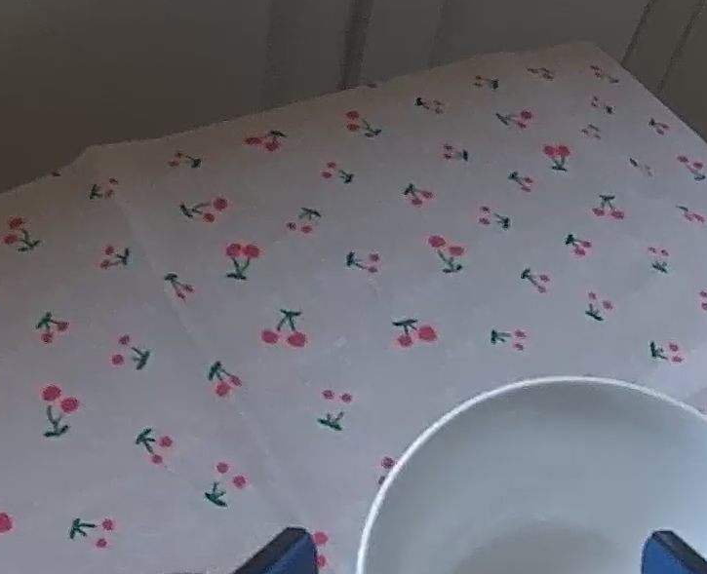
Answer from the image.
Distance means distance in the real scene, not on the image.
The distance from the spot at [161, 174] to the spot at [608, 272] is 17.8 centimeters.
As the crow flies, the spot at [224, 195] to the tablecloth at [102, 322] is 7.1 centimeters.
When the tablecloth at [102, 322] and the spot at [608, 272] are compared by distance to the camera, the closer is the tablecloth at [102, 322].
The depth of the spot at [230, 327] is 23.3 centimeters.
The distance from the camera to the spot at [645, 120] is 34.6 centimeters.
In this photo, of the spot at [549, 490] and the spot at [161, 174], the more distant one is the spot at [161, 174].
